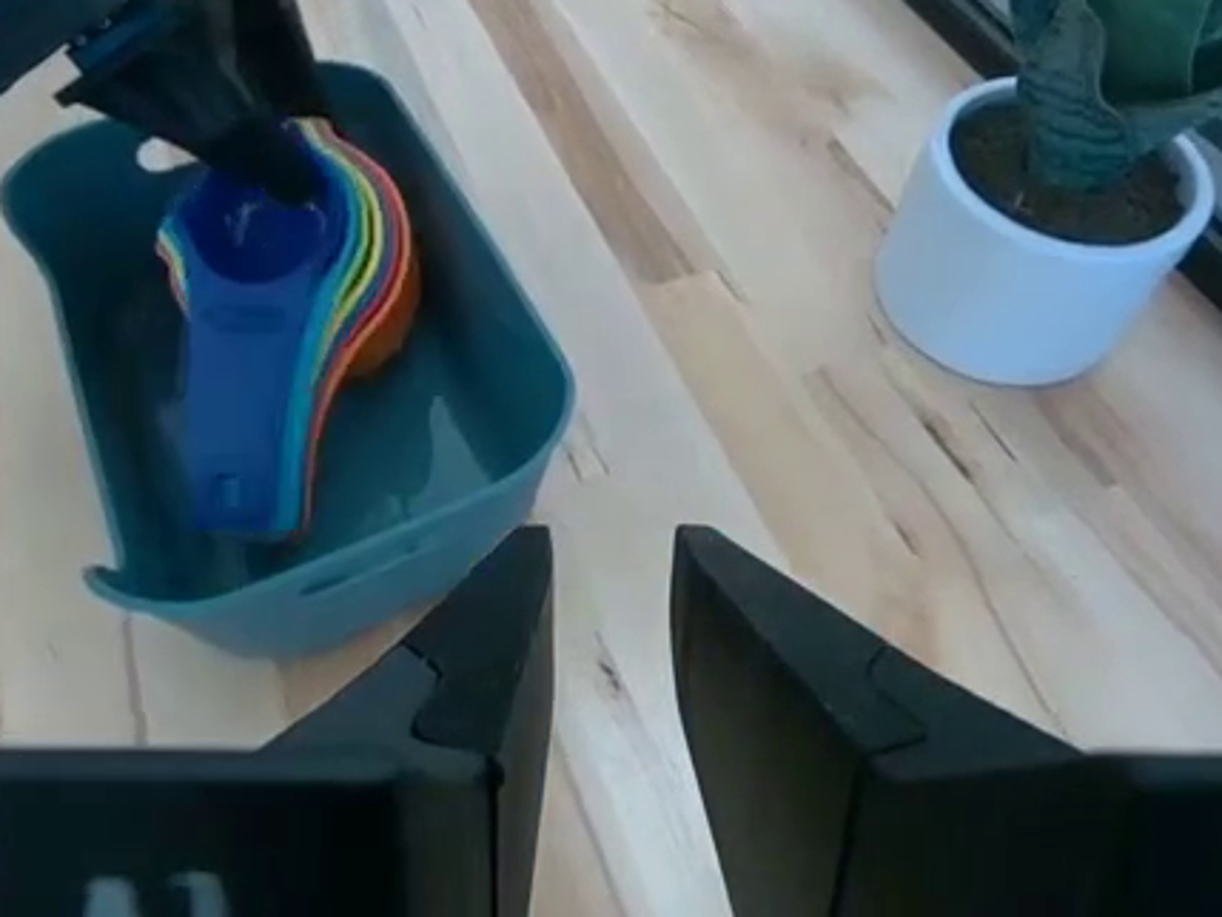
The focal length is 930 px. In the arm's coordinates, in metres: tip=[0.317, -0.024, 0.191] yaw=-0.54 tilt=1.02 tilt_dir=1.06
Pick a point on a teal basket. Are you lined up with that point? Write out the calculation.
Teal basket: at (442, 431)
Where the gripper would land if it went straight down: (594, 898)
Gap right in the image ≈ -0.051 m
Gap up in the image ≈ 0.158 m
Image right, in the arm's axes = (cos(yaw), sin(yaw)) = (cos(-0.54), sin(-0.54)) = (0.858, -0.514)
Image up, in the arm's axes = (-sin(yaw), cos(yaw)) = (0.514, 0.858)
Move = gap right × image right + gap up × image up = -0.051 × (0.858, -0.514) + 0.158 × (0.514, 0.858) = (0.037, 0.162) m
New position = tip + move = (0.317, -0.024) + (0.037, 0.162) = (0.354, 0.138) m
Distance to move = √(0.037² + 0.162²) = 0.166 m
Lined up (within 0.02 m)? 0.166 ≥ 0.02, so no
